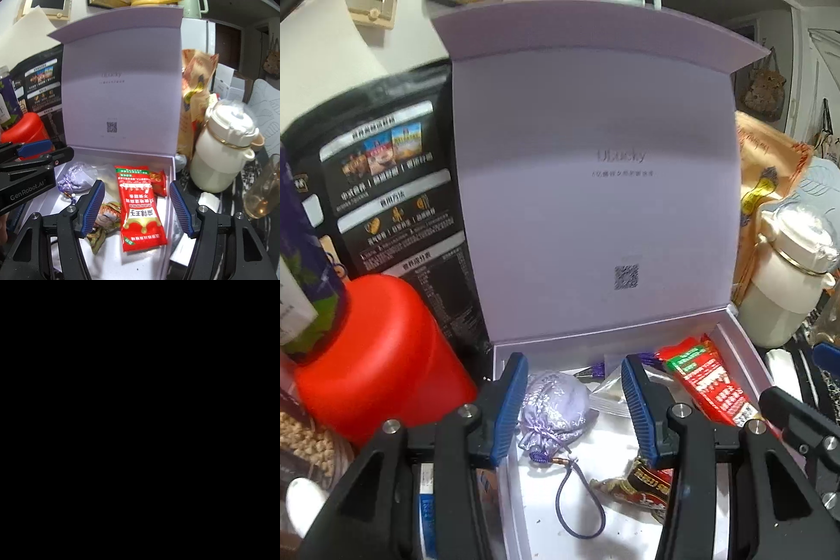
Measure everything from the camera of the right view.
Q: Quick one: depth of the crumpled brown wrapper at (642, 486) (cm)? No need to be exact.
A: 13 centimeters.
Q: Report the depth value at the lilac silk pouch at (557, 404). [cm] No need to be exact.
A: 19 centimeters.
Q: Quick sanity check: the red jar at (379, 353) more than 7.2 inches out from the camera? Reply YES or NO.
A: NO.
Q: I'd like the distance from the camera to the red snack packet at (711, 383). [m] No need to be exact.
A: 0.17 meters.
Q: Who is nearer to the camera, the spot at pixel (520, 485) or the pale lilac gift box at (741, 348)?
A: The spot at pixel (520, 485).
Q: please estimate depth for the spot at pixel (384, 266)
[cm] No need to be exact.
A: 16 centimeters.
